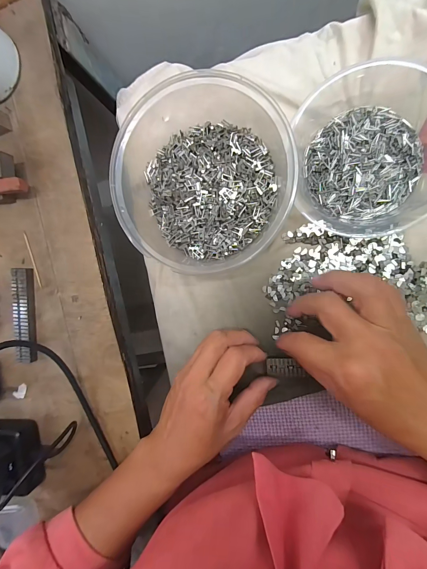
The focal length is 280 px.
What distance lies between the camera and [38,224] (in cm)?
28.5

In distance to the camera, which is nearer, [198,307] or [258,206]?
[258,206]

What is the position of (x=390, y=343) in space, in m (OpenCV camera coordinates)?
(0.117, 0.039, 0.185)

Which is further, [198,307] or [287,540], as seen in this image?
[198,307]

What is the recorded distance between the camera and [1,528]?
30.6cm

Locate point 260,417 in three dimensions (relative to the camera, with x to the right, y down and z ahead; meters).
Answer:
(0.048, 0.135, 0.284)

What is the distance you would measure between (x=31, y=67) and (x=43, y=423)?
0.364m

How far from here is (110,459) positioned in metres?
0.288

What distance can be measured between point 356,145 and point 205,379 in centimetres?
22.6

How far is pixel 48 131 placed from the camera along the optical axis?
274 mm

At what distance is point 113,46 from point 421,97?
355 millimetres

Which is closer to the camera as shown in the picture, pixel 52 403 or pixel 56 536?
pixel 56 536

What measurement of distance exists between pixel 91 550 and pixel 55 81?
16.18 inches

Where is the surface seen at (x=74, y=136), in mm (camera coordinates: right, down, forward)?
(-138, -146, 277)

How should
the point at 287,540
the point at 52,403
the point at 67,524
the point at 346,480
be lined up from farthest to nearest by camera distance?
the point at 52,403 > the point at 67,524 > the point at 346,480 > the point at 287,540

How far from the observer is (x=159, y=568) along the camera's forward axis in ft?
0.547

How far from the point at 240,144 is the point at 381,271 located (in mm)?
161

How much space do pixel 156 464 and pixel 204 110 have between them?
0.301 meters

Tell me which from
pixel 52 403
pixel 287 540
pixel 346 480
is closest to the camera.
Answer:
pixel 287 540

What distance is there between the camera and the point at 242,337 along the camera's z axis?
24.8 centimetres

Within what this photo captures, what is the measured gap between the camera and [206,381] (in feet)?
0.713

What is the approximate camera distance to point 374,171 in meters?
0.228

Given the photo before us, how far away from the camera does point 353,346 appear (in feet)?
0.611
